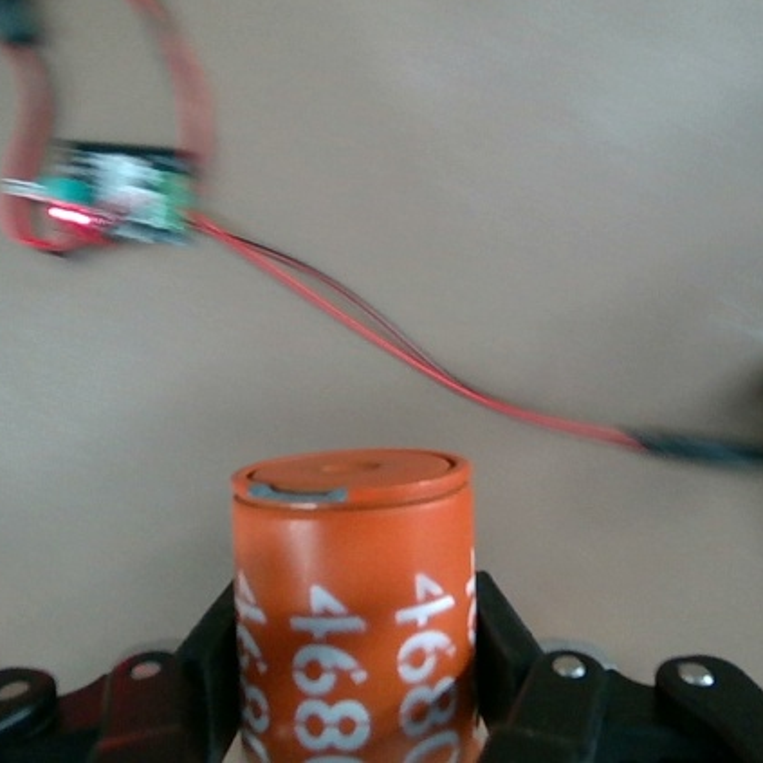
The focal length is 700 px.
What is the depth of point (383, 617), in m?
0.12
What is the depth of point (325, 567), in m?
0.12
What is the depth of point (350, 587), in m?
0.12
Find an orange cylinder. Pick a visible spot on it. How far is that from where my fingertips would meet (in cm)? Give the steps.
Where the fingertips would meet: at (367, 602), depth ~ 16.4 cm
Orange cylinder: at (352, 538), depth ~ 11.5 cm
Forward = object depth - fingertip depth = 11.5 - 16.4 = -4.9 cm
Right of the fingertips ~ 0.1 cm
Down from the fingertips ~ -2.9 cm
Distance = sqrt(forward**2 + right**2 + down**2) = sqrt((-4.9)**2 + 0.1**2 + (-2.9)**2) = 5.7 cm
